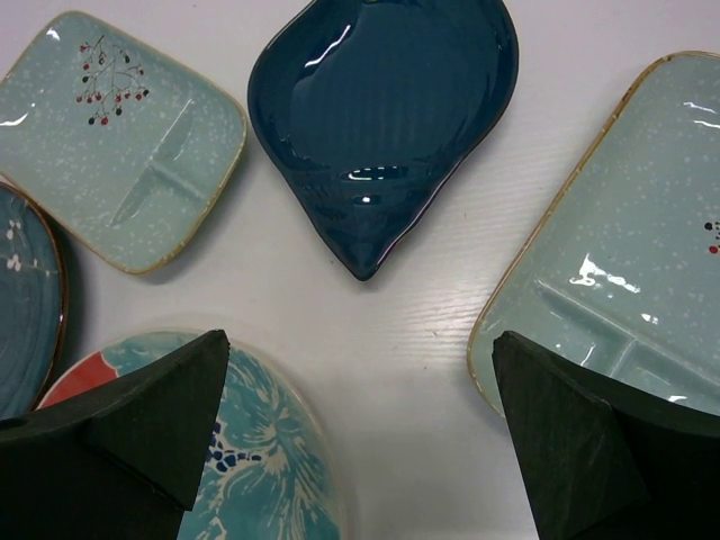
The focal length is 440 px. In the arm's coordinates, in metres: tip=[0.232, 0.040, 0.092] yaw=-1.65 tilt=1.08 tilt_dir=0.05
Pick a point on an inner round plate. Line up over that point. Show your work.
Inner round plate: at (30, 263)
Going straight down, the gripper lands at: (408, 352)
Gap right in the image ≈ -0.258 m
Gap up in the image ≈ 0.064 m
Image right, in the arm's axes = (cos(yaw), sin(yaw)) = (cos(-1.65), sin(-1.65)) = (-0.079, -0.997)
Image up, in the arm's axes = (-sin(yaw), cos(yaw)) = (0.997, -0.079)
Move = gap right × image right + gap up × image up = -0.258 × (-0.079, -0.997) + 0.064 × (0.997, -0.079) = (0.084, 0.252) m
Goal = tip + move = (0.232, 0.040) + (0.084, 0.252) = (0.316, 0.292) m
Length of the move = √(0.084² + 0.252²) = 0.266 m
Lined up to begin with (within 0.02 m)? 0.266 ≥ 0.02, so no
